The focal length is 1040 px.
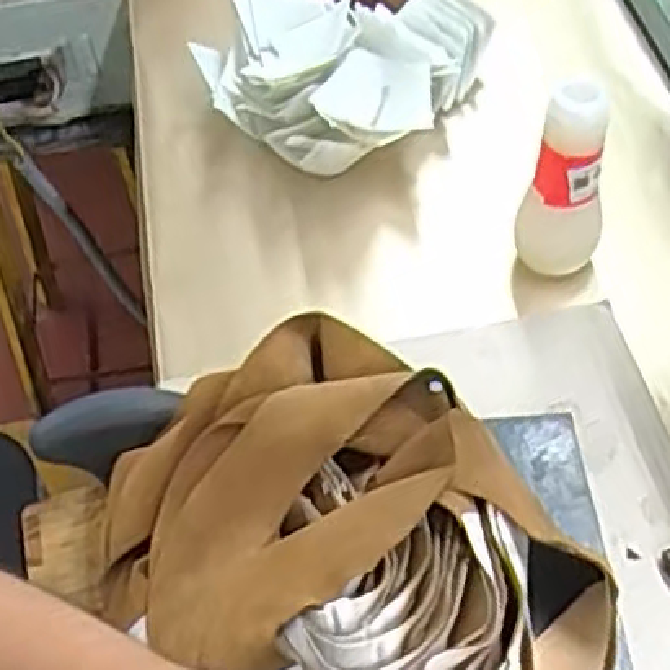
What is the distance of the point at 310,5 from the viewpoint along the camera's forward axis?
38.55 inches

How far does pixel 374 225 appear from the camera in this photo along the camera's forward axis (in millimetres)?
933

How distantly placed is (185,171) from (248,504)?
46.2 centimetres

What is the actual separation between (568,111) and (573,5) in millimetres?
398

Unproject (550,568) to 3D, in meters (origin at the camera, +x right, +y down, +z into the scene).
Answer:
(0.148, 0.161, 0.715)

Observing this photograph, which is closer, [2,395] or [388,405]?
[388,405]

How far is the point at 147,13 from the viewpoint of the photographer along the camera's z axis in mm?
1208

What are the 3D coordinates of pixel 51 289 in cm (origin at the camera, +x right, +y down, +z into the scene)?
(-47.9, -7.7, 176.5)

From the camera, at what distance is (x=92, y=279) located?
1.750 m

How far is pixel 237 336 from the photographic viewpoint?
2.917ft

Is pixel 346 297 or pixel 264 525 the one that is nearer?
pixel 264 525

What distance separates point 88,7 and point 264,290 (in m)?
0.485

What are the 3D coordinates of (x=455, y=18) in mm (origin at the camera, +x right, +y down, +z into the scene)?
(121, -317, 1055)

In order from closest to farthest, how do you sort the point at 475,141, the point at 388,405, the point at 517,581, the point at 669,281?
1. the point at 517,581
2. the point at 388,405
3. the point at 669,281
4. the point at 475,141

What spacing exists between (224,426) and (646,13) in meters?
0.723

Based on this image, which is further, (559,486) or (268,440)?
(559,486)

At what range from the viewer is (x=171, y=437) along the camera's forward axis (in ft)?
2.345

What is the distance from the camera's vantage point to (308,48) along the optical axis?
977 millimetres

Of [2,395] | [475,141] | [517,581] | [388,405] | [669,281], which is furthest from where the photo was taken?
[2,395]

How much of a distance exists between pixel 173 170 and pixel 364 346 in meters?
0.386

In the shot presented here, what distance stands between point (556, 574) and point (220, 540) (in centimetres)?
23.9

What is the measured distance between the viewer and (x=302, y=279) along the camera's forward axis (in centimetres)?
91.1

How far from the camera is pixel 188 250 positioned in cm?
93.6
